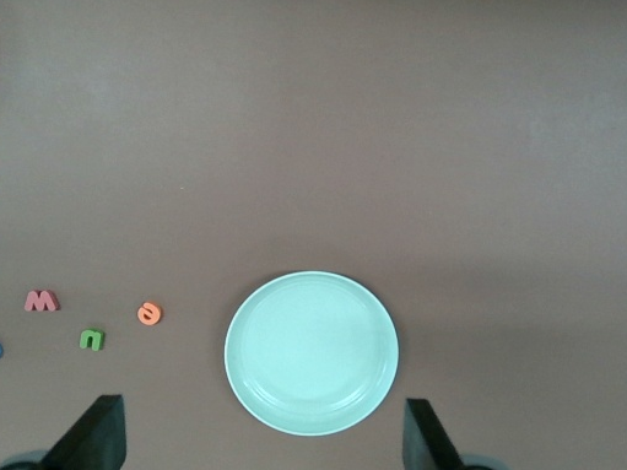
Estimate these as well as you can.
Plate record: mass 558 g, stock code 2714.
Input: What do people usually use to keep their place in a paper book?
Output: A bookmark
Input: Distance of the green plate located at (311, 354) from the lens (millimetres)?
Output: 562 millimetres
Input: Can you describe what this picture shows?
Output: A round pale turquoise plate sits on a plain surface with a few small colourful letters to its left, and two dark gripper fingers reach in from the bottom edge.
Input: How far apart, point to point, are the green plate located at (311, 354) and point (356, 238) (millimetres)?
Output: 147 millimetres
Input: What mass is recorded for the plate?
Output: The plate's recorded mass is 558 g.
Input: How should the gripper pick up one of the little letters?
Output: Close the fingers gently on its opposite sides and lift it straight up, since it is small and could slip.
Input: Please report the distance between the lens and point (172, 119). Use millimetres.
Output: 523 millimetres
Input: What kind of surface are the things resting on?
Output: They are on a plain, smooth, greyish-brown surface.
